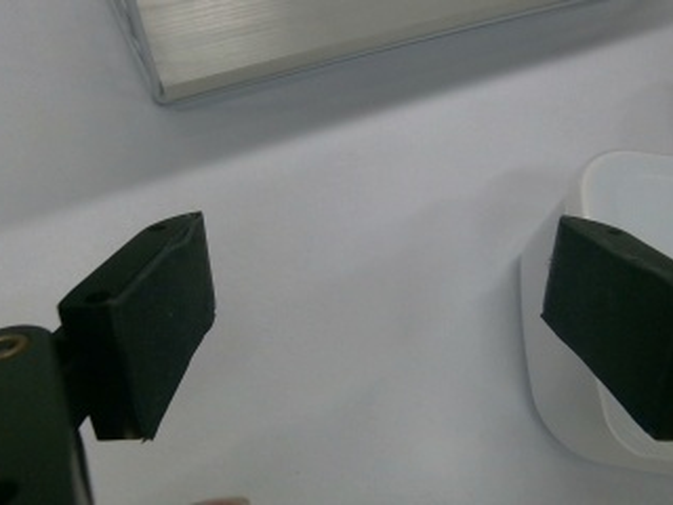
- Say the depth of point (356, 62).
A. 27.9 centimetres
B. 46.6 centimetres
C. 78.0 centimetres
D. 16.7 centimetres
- A
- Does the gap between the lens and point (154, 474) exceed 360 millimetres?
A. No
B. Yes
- A
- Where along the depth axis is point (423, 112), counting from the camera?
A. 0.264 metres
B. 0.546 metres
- A
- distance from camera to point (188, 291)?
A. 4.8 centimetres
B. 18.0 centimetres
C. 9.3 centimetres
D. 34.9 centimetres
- C
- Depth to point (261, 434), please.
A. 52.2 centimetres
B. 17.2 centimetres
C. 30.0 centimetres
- B
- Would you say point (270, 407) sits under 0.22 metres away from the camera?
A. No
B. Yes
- B
